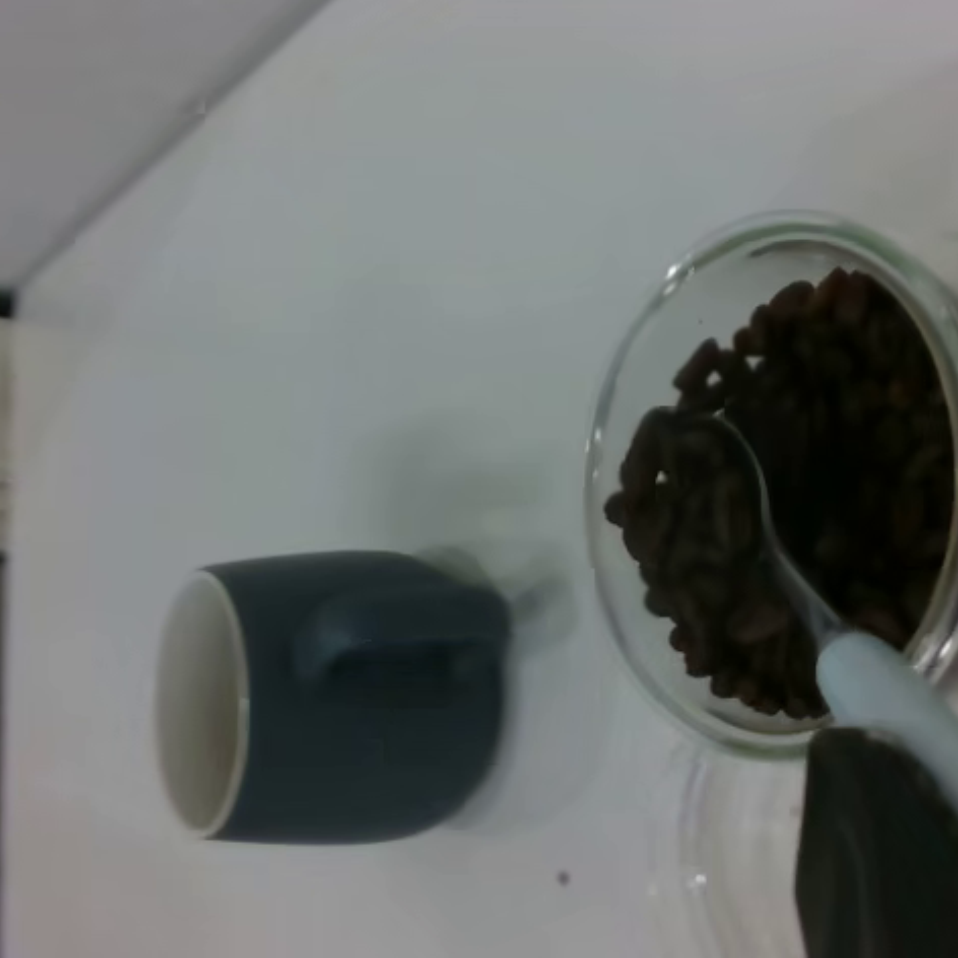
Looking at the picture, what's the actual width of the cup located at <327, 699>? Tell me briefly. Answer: The breadth of the cup located at <327, 699> is about 11.0cm.
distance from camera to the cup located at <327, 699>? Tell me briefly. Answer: The cup located at <327, 699> is at a depth of 34.2cm.
